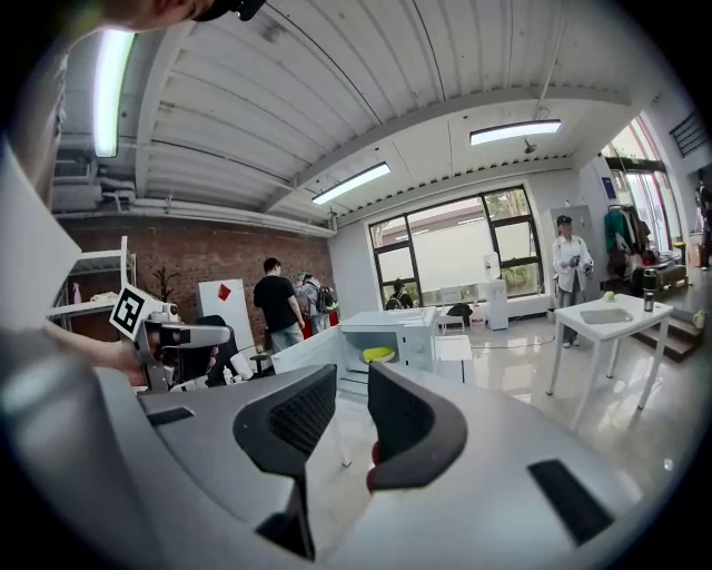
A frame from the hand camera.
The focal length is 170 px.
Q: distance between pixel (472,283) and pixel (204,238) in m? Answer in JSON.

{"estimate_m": 4.91}

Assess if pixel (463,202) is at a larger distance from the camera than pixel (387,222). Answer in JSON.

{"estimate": false}

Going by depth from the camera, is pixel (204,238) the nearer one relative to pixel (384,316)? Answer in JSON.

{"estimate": false}

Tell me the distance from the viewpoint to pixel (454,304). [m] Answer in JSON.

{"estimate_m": 2.95}

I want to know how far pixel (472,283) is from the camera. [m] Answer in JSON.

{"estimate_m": 3.11}

